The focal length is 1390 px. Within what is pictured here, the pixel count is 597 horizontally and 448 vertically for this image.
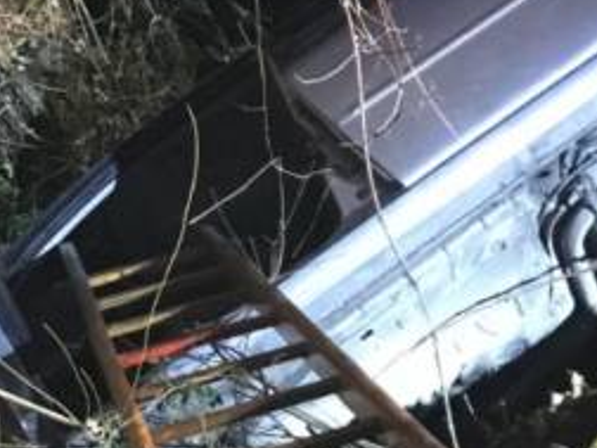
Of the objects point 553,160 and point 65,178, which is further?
point 65,178

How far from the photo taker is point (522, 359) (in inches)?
144

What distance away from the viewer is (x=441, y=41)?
349cm

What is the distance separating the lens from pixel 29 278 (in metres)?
3.88

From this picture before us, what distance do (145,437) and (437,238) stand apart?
0.91 metres

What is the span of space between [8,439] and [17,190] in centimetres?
190

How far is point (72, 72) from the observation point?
4997 millimetres

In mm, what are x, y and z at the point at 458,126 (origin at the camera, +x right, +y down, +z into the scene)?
(385, -234, 3348)

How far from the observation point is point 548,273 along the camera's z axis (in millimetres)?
3484

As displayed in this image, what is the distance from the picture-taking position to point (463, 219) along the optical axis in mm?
3387

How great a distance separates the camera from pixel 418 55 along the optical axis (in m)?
3.48

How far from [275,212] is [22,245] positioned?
0.70 m

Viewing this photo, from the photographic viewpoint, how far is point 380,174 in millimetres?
3354

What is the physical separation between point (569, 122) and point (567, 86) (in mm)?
87

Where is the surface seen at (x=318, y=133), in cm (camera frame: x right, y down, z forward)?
(5, -23, 354)

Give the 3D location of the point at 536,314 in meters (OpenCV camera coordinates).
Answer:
(0.61, 0.23, 3.57)

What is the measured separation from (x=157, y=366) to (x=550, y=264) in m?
1.02

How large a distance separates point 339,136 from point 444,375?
66cm

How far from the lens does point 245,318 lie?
3.36 m

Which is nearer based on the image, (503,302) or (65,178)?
(503,302)
